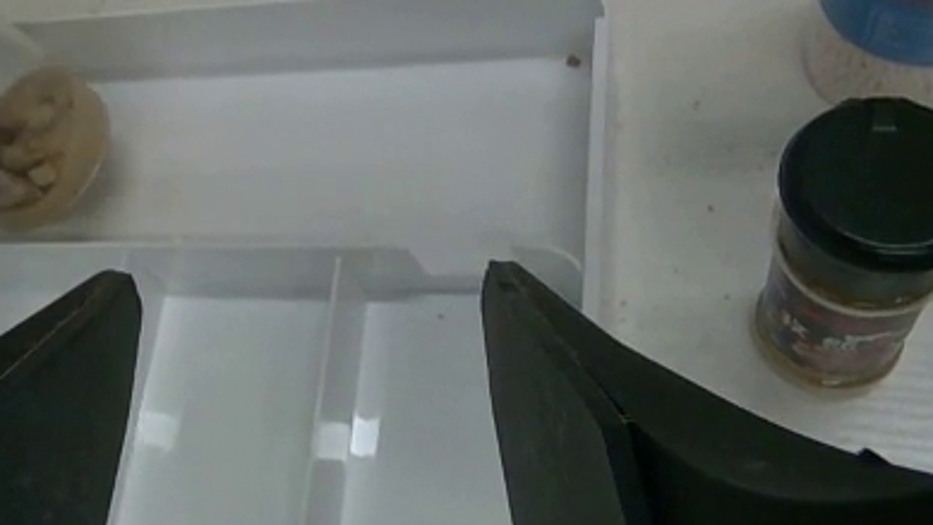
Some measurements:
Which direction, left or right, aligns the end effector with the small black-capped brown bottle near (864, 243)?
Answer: right
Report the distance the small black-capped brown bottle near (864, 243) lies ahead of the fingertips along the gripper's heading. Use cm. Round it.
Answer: 3
